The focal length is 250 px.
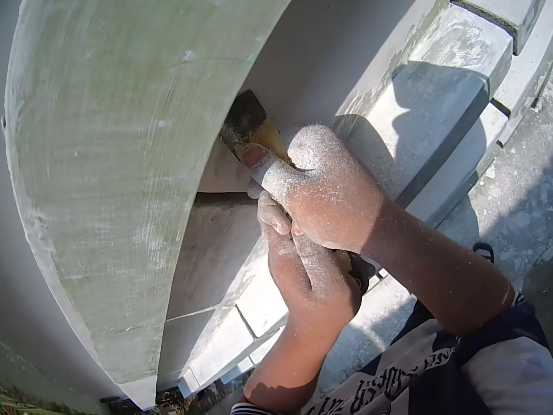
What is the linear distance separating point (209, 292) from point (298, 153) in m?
0.295

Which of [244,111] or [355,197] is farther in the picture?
[244,111]

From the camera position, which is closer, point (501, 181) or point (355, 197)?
point (355, 197)

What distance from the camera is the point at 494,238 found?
0.803 metres

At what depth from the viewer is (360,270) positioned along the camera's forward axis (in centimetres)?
19.7

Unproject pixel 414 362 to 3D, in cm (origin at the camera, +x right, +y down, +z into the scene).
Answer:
(22.0, 25.1, 29.2)

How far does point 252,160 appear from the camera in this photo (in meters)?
0.167

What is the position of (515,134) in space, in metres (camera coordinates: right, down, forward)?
(1.134, -0.381, 0.718)

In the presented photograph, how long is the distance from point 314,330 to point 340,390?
194 millimetres

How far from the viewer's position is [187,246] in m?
0.256

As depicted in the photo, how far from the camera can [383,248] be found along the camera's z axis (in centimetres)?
15.2

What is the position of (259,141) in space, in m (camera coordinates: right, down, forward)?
(-0.013, -0.047, 0.173)

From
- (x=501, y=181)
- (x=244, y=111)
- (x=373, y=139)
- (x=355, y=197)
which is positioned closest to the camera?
(x=355, y=197)

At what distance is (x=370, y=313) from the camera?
1.280m

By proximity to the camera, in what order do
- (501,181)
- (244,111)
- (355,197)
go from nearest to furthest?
1. (355,197)
2. (244,111)
3. (501,181)

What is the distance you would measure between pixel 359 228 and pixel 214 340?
1.872ft

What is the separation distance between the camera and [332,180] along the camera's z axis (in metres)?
0.140

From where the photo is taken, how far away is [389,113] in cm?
23.1

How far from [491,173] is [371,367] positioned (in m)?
1.064

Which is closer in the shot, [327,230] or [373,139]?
[327,230]

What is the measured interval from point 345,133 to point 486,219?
1095 mm

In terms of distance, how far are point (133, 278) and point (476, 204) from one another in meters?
1.265

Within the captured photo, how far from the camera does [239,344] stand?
463 mm
